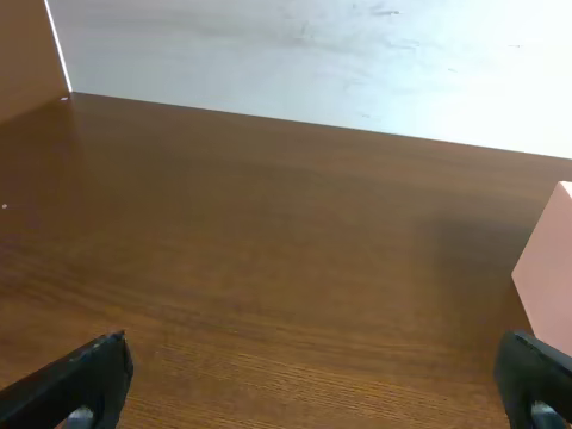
Is point (88, 400) nearer the camera than point (39, 309), or is it the reverse?
Options: point (88, 400) | point (39, 309)
Answer: point (88, 400)
which is nearer, point (28, 47) or point (198, 294)
Options: point (198, 294) | point (28, 47)
Answer: point (198, 294)
Along the viewing direction, how far away is point (254, 269)?
Options: 59.2 centimetres | 34.9 centimetres | 170.6 centimetres | 100.5 centimetres
Answer: 34.9 centimetres
Is point (218, 249) nearer the camera than point (271, 125) is?
Options: No | Yes
Answer: Yes
What's the length of the vector from point (39, 309) to point (198, 294)?
Options: 21.5 centimetres | 11.8 centimetres
Answer: 11.8 centimetres
So how far is point (254, 269) from point (271, 125)?
Options: 46.1 centimetres | 31.9 centimetres | 22.1 centimetres | 66.7 centimetres
Answer: 31.9 centimetres
Quick check: how far is point (218, 249) from point (88, 400)?
Options: 3.5 centimetres | 14.3 centimetres | 28.9 centimetres | 7.1 centimetres
Answer: 28.9 centimetres
